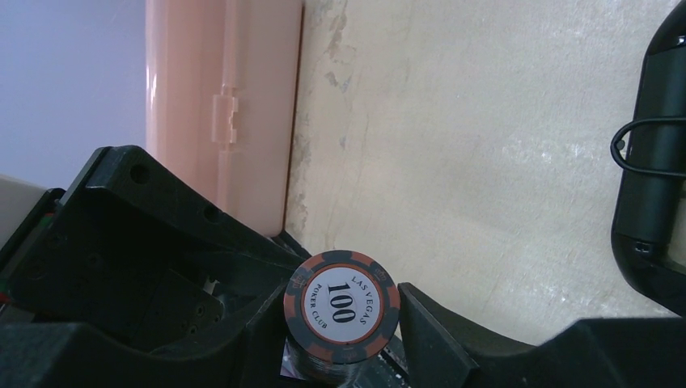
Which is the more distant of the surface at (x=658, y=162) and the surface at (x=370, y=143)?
The surface at (x=370, y=143)
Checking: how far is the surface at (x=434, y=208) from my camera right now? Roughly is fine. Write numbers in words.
Twelve inches
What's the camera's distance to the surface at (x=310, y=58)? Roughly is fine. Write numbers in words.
Twenty-one inches
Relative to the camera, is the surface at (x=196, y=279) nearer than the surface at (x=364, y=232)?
Yes
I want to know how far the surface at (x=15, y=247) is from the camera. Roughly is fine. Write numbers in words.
Four inches
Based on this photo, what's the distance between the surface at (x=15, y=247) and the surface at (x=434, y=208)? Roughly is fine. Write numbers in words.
Eleven inches
